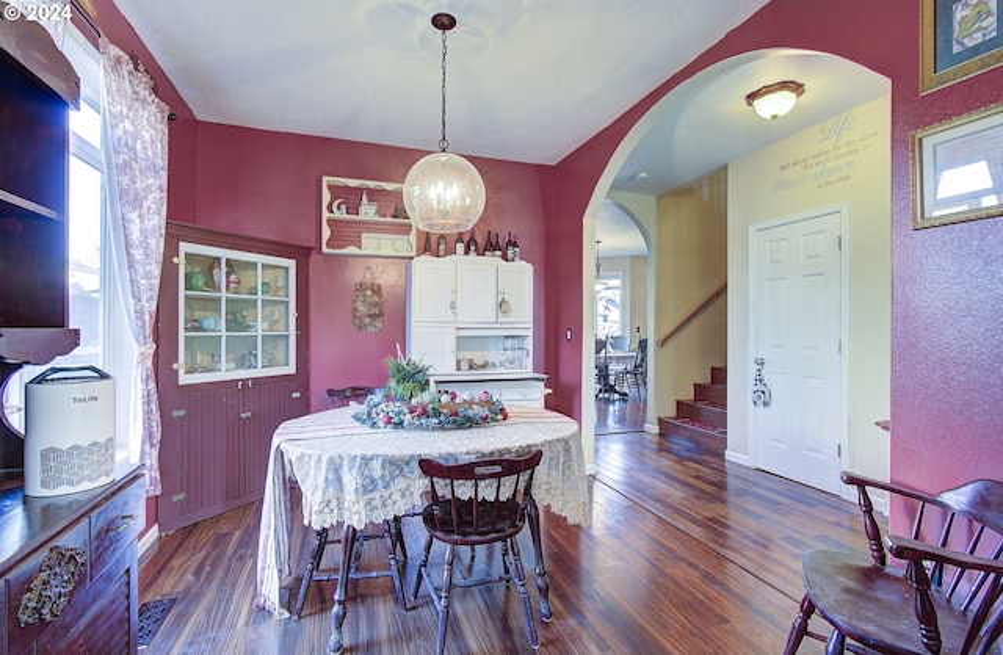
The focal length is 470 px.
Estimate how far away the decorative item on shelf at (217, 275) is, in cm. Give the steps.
Edge pixels: (216, 259), (217, 291)
True size ≈ 23.0 cm
Apparent size = √((217 - 216)² + (291 - 259)²) = 32 px
Depth = focal length × true size / apparent size = 470 × 23.0 / 32 = 337.8 cm
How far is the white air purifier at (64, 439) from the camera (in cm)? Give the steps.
Edge pixels: (70, 366), (70, 494)
True size ≈ 32.1 cm
Apparent size = 494 - 366 = 128 px
Depth = focal length × true size / apparent size = 470 × 32.1 / 128 = 117.9 cm
